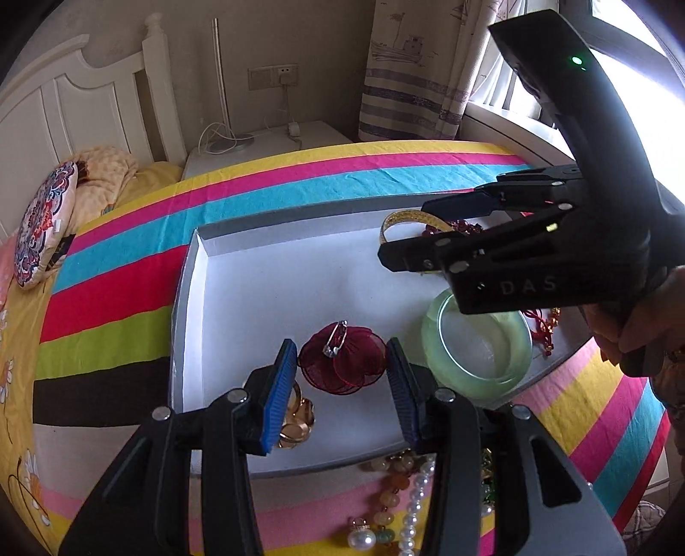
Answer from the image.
In camera coordinates, pixel <513, 169> has a depth of 36.1cm.
From the viewpoint, pixel <286, 183> is farther than pixel <346, 228> by approximately 6.1cm.
The straight-line distance between the dark red flower brooch located at <342, 364> and pixel <513, 169> is 45.6cm.
Of the gold ornament located at <296, 421> and pixel <194, 106>, the one with the larger depth is pixel <194, 106>.
